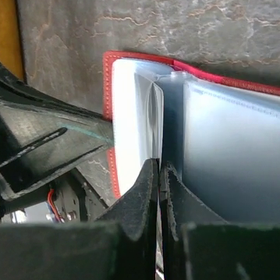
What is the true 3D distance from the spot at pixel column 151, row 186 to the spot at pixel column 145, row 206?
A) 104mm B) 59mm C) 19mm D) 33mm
C)
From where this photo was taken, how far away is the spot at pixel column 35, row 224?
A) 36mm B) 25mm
A)
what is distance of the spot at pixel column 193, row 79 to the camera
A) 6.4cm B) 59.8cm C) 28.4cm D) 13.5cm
D)
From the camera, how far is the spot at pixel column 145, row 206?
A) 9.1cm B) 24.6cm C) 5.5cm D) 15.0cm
A)
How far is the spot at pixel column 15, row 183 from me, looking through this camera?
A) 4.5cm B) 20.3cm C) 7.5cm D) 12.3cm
B)
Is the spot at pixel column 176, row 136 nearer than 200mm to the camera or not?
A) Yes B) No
A)
